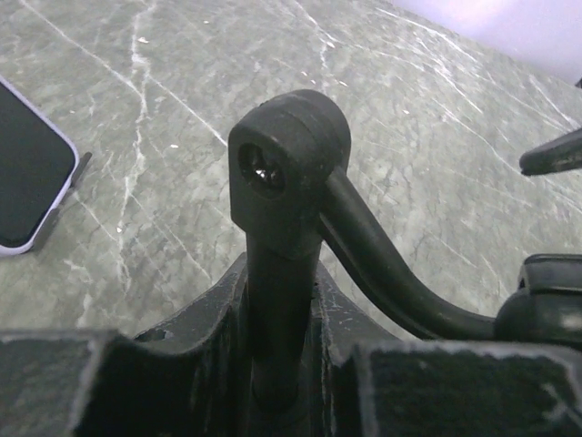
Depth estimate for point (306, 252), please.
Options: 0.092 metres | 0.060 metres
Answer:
0.092 metres
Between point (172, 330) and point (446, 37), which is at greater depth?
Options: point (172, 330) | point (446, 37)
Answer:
point (446, 37)
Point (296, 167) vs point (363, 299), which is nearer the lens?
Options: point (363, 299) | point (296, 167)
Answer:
point (296, 167)
